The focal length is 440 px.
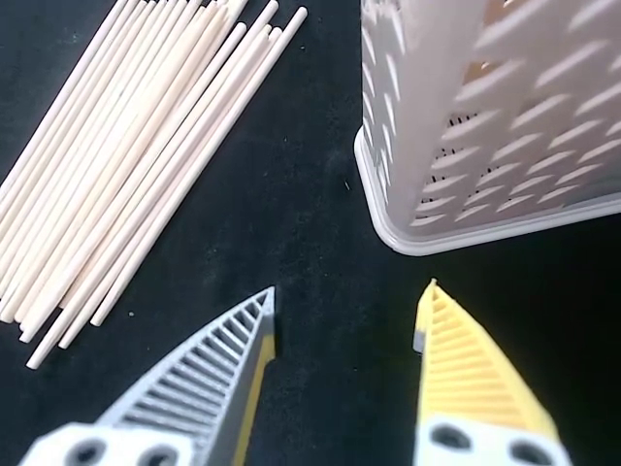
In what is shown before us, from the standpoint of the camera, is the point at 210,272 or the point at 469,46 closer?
the point at 469,46

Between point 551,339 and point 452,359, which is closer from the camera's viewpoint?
point 452,359

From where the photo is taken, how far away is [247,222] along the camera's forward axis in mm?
206

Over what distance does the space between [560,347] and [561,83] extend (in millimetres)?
116

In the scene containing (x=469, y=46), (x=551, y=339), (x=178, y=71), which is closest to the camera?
(x=469, y=46)

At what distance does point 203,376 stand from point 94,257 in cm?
14.0

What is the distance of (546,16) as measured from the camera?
0.08 meters

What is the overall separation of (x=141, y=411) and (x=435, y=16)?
9.1cm

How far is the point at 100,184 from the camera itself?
0.22m

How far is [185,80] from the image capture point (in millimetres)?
235

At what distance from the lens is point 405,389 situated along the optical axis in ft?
0.57

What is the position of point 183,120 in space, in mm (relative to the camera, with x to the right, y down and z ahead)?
(-60, -55, 227)

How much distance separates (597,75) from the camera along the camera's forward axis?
0.322 ft

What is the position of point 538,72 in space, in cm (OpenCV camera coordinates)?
(5.0, -3.3, 9.4)

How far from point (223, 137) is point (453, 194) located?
12.2 cm

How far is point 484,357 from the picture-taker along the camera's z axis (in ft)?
0.33

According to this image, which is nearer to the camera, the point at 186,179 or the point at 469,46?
the point at 469,46

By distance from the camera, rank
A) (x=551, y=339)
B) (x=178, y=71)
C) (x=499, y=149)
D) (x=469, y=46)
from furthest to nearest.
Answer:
(x=178, y=71) > (x=551, y=339) > (x=499, y=149) > (x=469, y=46)

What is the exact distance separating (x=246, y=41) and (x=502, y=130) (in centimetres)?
16.7

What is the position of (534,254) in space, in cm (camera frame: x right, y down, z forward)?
(9.8, 1.1, 18.5)

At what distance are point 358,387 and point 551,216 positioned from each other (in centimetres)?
10.7

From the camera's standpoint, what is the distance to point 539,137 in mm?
120

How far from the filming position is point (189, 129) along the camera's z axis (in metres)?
0.22
